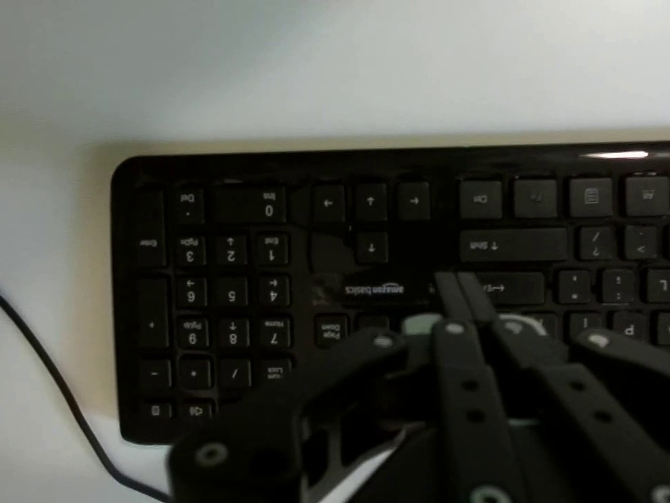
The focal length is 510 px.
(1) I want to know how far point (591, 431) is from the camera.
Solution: About 0.083m.
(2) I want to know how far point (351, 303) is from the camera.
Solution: About 0.233m.
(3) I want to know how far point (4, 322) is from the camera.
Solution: About 0.271m.
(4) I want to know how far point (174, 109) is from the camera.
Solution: About 0.248m.
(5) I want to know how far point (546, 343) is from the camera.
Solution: About 0.120m.
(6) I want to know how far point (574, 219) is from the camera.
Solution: About 0.220m.
